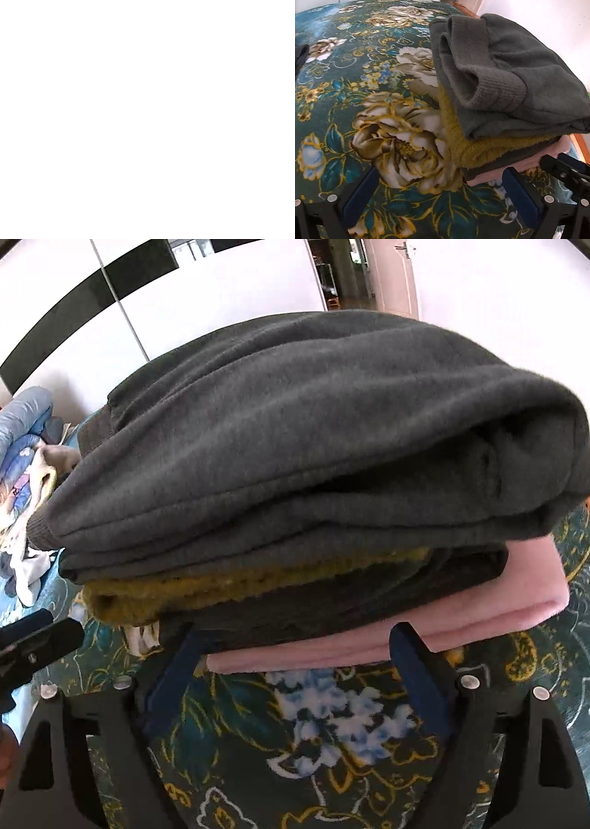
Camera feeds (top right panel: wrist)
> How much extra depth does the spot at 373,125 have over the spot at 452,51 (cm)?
roughly 11.2 cm
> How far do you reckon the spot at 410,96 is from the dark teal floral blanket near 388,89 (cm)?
roughly 5.1 cm
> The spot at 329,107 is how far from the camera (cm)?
roughly 23.8 cm
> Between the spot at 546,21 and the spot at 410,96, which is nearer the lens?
the spot at 410,96
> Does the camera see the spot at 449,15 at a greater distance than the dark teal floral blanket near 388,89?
yes
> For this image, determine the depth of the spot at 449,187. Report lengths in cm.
roughly 22.1 cm
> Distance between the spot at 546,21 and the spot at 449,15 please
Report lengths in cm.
roughly 136.3 cm
